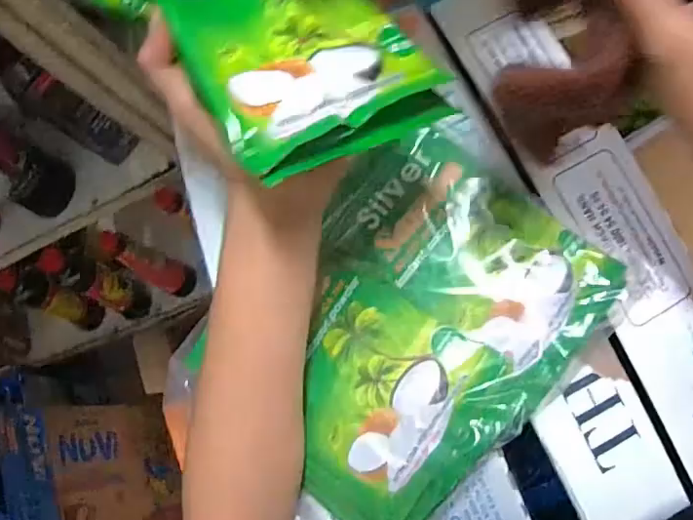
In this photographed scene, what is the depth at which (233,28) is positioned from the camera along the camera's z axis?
0.747 feet

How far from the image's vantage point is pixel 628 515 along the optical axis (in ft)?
0.982

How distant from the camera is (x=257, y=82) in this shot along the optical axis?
0.730 feet

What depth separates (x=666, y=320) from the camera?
1.039ft

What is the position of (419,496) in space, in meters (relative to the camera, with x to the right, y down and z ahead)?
(0.035, 0.122, 0.290)

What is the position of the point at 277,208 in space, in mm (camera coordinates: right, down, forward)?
(-33, -24, 283)

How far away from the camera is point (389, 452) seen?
0.979 ft

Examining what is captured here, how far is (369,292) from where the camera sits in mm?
331

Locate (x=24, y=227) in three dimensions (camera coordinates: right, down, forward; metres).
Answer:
(-0.364, -0.025, 0.613)

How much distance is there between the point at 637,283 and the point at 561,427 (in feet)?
0.310

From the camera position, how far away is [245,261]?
0.278 metres

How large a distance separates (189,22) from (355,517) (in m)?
0.256

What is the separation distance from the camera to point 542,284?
12.63 inches

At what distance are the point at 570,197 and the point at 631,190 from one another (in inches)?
1.56

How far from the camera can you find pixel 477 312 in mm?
323
